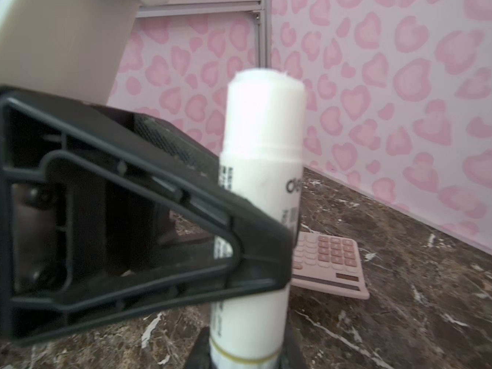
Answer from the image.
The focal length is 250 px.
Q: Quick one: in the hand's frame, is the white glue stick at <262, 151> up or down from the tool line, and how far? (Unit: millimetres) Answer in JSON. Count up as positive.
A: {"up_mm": 65}
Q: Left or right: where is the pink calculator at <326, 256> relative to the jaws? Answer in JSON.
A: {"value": "right"}
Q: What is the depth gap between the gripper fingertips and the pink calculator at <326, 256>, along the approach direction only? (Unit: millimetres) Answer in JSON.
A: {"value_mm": 264}
